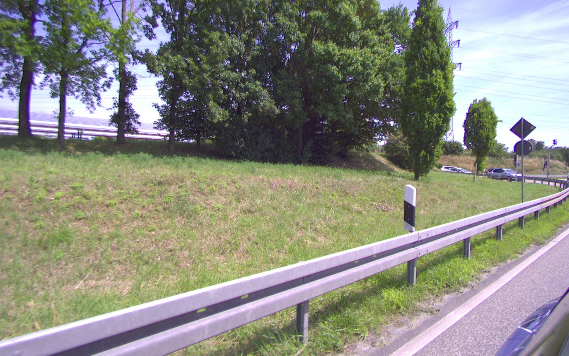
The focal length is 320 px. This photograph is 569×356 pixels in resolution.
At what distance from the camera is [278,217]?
24.4ft

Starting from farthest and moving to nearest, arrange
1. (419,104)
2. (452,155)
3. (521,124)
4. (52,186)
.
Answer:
(452,155) > (419,104) > (521,124) > (52,186)

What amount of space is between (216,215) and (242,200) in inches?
46.6

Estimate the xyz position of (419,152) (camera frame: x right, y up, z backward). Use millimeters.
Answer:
(7097, 1291, -16905)

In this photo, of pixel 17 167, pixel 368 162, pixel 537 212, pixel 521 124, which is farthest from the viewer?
pixel 368 162

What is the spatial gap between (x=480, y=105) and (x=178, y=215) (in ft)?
113

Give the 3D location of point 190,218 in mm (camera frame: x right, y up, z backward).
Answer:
(-1953, -813, -6520)

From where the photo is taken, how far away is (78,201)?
235 inches

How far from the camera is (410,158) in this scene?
1715 centimetres

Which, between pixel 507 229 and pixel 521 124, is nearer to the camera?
pixel 507 229

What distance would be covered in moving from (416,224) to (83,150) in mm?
11758

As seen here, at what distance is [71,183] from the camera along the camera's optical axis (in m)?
6.52

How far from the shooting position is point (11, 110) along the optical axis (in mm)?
35237

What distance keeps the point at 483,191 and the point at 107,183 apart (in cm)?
1965

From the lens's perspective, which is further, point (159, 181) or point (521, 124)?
point (521, 124)

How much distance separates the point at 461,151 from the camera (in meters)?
81.3

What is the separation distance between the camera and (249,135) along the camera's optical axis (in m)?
17.0

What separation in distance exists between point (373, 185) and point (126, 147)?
1167cm

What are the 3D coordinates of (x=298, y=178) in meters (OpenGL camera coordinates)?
(0.47, 0.00, -10.88)

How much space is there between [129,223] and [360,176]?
33.8 feet

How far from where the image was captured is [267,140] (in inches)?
686

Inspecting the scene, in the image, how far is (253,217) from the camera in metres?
7.04

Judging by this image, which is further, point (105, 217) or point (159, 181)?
point (159, 181)
